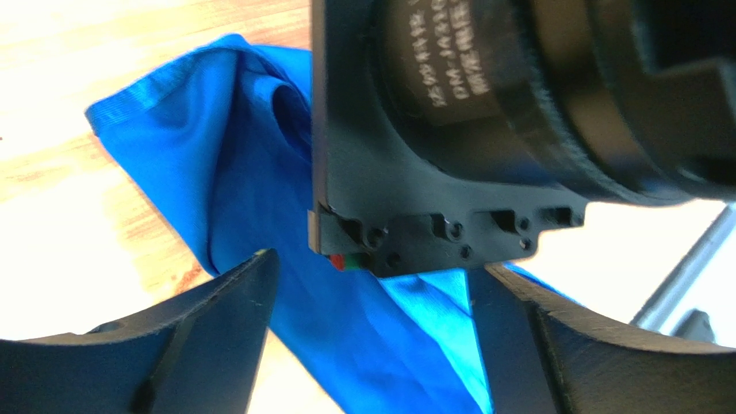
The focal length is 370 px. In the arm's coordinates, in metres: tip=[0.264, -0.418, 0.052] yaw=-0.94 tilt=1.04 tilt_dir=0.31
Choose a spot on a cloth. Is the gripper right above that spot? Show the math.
Cloth: at (203, 128)
Spot straight below the gripper: (332, 254)
Gap right in the picture ~ -0.062 m
Gap up in the picture ~ 0.051 m
Picture right, in the arm's axes = (cos(yaw), sin(yaw)) = (cos(-0.94), sin(-0.94)) = (0.590, -0.808)
Picture up, in the arm's axes = (-sin(yaw), cos(yaw)) = (0.808, 0.590)
Move = gap right * picture right + gap up * picture up = -0.062 * (0.590, -0.808) + 0.051 * (0.808, 0.590) = (0.005, 0.080) m
Goal = tip + move = (0.264, -0.418) + (0.005, 0.080) = (0.269, -0.338) m
Length of the move = sqrt(0.005**2 + 0.080**2) = 0.080 m
Lined up (within 0.02 m)? 0.080 >= 0.02, so no
